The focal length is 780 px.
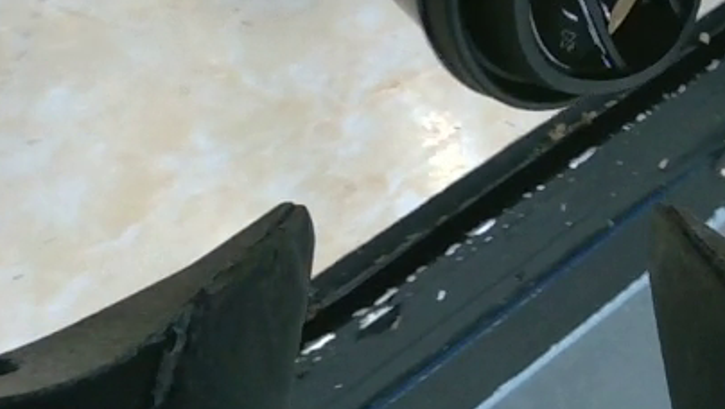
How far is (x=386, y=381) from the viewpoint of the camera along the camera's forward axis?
40.1 cm

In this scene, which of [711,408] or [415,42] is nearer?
[711,408]

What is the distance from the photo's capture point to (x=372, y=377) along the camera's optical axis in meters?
0.394

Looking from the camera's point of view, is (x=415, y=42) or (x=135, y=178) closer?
(x=135, y=178)

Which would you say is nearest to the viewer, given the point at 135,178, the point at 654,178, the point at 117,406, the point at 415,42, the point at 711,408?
the point at 117,406

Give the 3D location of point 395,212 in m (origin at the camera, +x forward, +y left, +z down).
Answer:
(0.346, -0.016, 0.003)

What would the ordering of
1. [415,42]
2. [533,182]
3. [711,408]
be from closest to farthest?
[711,408] → [415,42] → [533,182]

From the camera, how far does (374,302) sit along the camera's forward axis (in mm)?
369

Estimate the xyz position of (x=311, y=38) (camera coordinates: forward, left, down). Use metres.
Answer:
(0.282, 0.018, -0.060)

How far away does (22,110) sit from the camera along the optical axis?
0.251 metres

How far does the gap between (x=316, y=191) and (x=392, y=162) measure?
3.4 centimetres

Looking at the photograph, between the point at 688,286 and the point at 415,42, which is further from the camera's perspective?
the point at 415,42

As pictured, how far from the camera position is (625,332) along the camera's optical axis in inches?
19.06

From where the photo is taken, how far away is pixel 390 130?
1.052 ft

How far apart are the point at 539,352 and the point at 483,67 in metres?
0.295

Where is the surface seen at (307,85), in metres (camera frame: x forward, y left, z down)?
(0.292, 0.020, -0.045)

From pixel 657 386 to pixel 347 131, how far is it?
0.353 meters

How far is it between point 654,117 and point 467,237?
122mm

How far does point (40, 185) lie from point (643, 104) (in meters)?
0.283

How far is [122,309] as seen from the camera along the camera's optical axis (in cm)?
10.0

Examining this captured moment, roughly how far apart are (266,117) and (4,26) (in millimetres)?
90

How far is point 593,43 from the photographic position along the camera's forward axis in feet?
0.609

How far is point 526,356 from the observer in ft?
1.450
